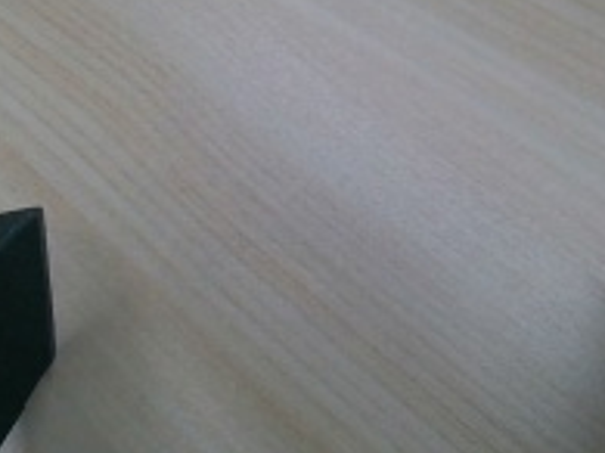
Depth to the spot at pixel <426, 63>, please.
About 0.121m

From the camera, how far is the spot at pixel <82, 327>?
About 0.100m

Quick check: how far is the spot at pixel <507, 342> from the spot at pixel <426, 63>?
About 0.051m

Distance of the spot at pixel <442, 215> from the lens?
About 0.109m

What's the length of the vector from the spot at pixel <538, 361> to the spot at pixel <435, 252>?
About 0.021m

What is the direct line distance between the spot at pixel <82, 327> and the spot at pixel <442, 215>?
About 0.058m

What's the distance to the spot at pixel <414, 181> from the camera position?
About 0.111m

